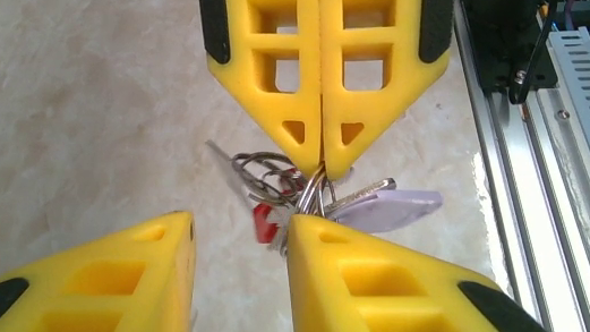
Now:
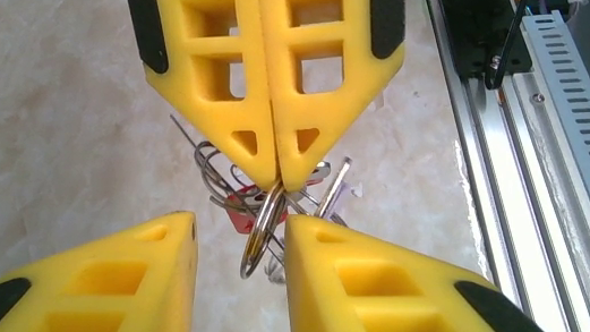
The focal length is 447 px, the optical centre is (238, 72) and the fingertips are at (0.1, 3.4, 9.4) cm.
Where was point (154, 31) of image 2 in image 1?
[220, 25]
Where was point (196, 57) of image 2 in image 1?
[255, 51]
